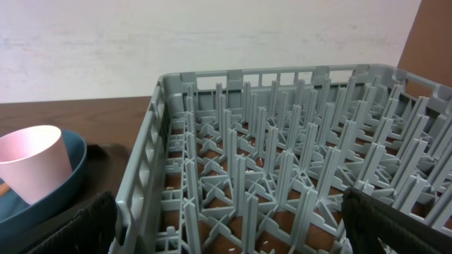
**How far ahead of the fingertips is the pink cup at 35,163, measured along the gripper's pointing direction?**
13.8 cm

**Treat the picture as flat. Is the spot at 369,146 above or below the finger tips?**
above

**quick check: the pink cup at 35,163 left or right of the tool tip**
left

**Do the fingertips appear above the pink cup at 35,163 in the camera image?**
no

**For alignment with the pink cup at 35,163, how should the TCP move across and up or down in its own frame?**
20.9 cm left / 7.1 cm down

